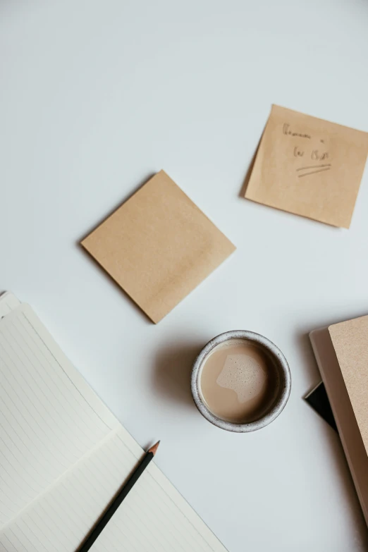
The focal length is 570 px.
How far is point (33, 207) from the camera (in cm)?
44.8
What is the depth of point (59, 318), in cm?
44.4
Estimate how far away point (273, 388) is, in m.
0.41
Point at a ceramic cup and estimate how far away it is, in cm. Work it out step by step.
Pixel: (278, 391)
Edge pixels: (192, 372), (290, 388)
Apparent size = √((290 - 192)² + (388 - 372)²) = 99 px
Physical size ≈ 7.0 cm
Distance from the camera = focal length × physical size / apparent size = 570 × 7.0 / 99 = 40.3 cm
